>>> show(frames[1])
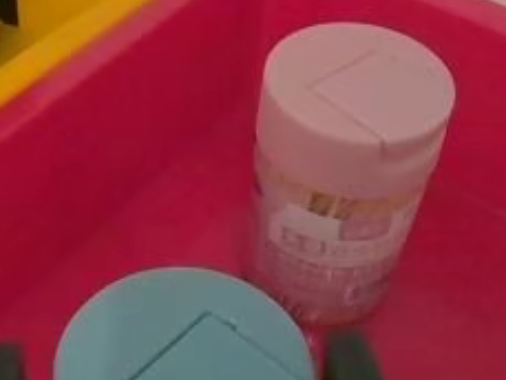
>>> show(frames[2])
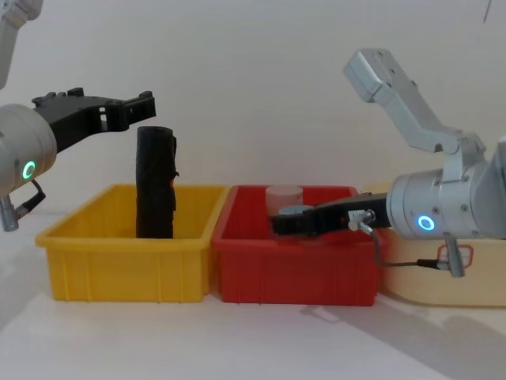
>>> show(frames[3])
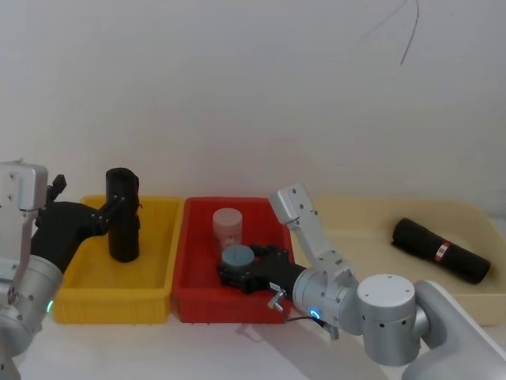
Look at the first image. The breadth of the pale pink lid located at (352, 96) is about 1.8 inches.
